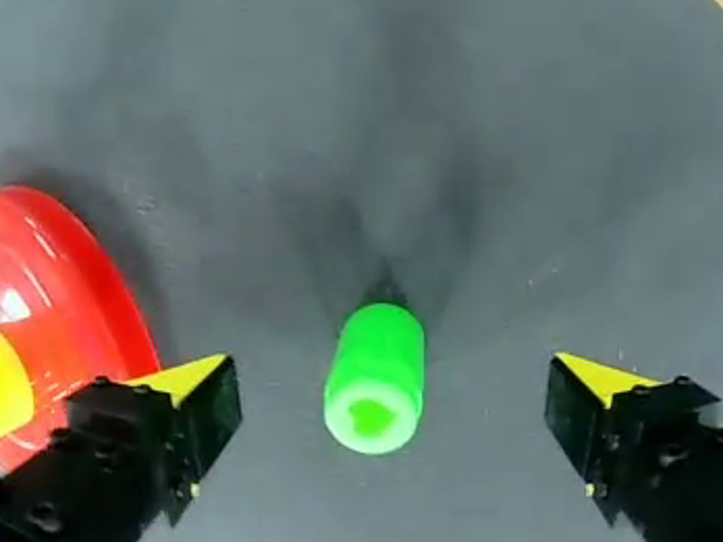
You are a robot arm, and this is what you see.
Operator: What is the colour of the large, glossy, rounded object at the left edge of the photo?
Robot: Red
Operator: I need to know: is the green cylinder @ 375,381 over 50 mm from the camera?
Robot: Yes
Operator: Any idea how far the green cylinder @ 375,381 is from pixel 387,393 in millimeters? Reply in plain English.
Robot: The real-world distance between the green cylinder @ 375,381 and pixel 387,393 is approximately 4 mm.
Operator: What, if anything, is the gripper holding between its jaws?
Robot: Nothing
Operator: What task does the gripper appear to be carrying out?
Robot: Apparently reaching to grasp a green cylinder
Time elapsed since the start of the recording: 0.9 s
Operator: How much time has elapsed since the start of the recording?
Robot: 0.9 s
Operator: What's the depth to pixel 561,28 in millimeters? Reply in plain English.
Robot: Pixel 561,28 is at a depth of 123 mm.
